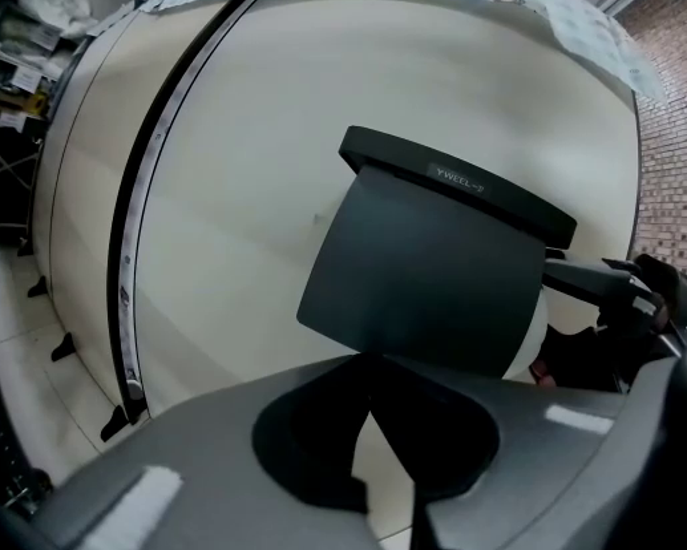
**What's the depth to the spot at (492,128)? I need it in cm.**
16.3 centimeters.

**What's the depth of the spot at (421,150) in this frame? I need it in cm.**
10.0 centimeters.

**distance camera the spot at (350,178)
I need it in cm.**
21.8 centimeters.

**Say how far the spot at (403,249) is from the spot at (492,140). I need it in cm.**
20.9 centimeters.

**am i right that the spot at (296,180) is further from camera than the spot at (193,144)**
No.

**When you look at this photo, can you tell me which of the two, the spot at (492,140) or the spot at (403,249), is positioned farther away from the camera that took it?**
The spot at (492,140).

**What's the 3D distance the spot at (492,128) to the spot at (421,150)? I need it in cm.**
17.5 centimeters.

**Compute the norm of the vector from the spot at (350,178) to the spot at (296,180). I need it in cm.**
7.0 centimeters.

